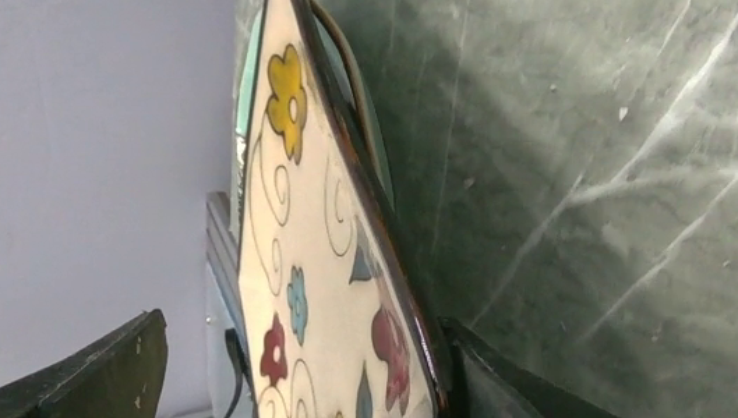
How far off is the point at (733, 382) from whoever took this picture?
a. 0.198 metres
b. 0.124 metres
b
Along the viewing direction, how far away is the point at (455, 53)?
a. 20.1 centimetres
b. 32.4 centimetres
a
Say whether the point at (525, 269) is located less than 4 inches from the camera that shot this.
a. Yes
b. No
b
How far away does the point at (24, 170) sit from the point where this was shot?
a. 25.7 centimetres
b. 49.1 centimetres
b
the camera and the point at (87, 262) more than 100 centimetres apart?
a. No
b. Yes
a
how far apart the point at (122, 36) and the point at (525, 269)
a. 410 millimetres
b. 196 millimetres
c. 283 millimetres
a
